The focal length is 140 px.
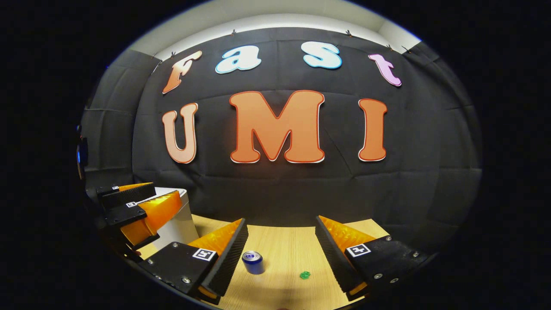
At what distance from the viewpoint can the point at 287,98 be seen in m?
0.49

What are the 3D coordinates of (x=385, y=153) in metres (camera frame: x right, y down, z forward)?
(0.507, -0.028, 0.490)

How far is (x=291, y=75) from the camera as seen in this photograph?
1.574ft

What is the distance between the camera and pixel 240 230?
0.380 feet

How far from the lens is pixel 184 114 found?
1.676ft

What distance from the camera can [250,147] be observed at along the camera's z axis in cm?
52.1

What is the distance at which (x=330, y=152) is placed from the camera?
512 mm

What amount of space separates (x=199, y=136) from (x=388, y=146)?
86.4 centimetres

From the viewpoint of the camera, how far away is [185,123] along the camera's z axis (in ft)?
1.70

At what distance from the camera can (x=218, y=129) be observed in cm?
52.1

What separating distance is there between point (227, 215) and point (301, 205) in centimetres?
37.8

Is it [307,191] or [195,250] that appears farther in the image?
[307,191]

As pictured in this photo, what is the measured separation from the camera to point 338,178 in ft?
1.75

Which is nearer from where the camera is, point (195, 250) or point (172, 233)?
point (195, 250)

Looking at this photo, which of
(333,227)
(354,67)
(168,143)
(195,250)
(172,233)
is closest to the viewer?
(195,250)

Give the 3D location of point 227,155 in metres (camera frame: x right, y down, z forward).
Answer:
(-0.198, -0.015, 0.539)

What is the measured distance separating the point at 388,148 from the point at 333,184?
1.104 ft

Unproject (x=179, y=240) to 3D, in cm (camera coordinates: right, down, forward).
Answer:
(-31.1, 29.7, 28.2)

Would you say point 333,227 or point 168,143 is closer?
point 333,227

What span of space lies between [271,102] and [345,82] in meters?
0.36

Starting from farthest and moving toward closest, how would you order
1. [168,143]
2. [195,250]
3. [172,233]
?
1. [168,143]
2. [172,233]
3. [195,250]

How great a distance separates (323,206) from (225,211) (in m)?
0.47

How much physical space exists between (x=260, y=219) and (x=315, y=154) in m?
0.43
